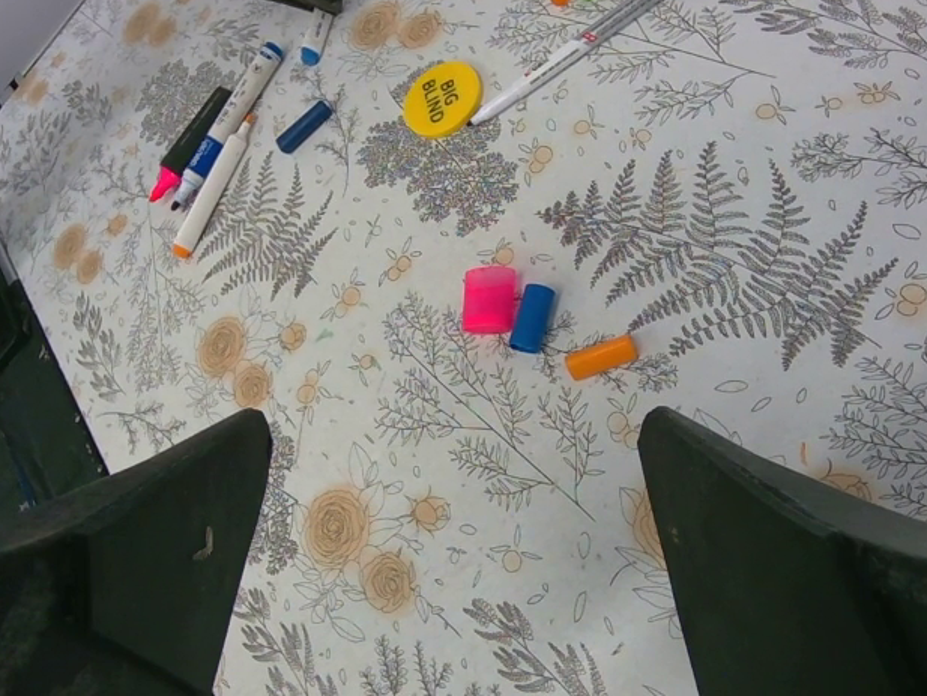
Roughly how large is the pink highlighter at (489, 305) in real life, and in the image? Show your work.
Real size ≈ 3.3 cm
Endpoints: (489, 266), (489, 332)
Size in pixels = 332 - 266 = 66 px
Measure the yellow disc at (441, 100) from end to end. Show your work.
Real size ≈ 5.0 cm
Endpoints: (412, 130), (473, 69)
Size in pixels = √((473 - 412)² + (130 - 69)²) = 86 px
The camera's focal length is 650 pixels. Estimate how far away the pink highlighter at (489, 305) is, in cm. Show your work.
Depth = focal length × real size / size in pixels = 650 × 3.3 / 66 = 32.5 cm
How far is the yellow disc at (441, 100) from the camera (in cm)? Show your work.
Depth = focal length × real size / size in pixels = 650 × 5.0 / 86 = 37.8 cm
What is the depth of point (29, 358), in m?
0.50
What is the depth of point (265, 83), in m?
0.47
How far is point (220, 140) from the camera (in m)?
0.46
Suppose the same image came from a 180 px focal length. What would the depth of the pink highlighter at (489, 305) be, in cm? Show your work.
Depth = focal length × real size / size in pixels = 180 × 3.3 / 66 = 9.0 cm
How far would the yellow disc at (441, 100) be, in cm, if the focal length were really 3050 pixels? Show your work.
Depth = focal length × real size / size in pixels = 3050 × 5.0 / 86 = 177.3 cm
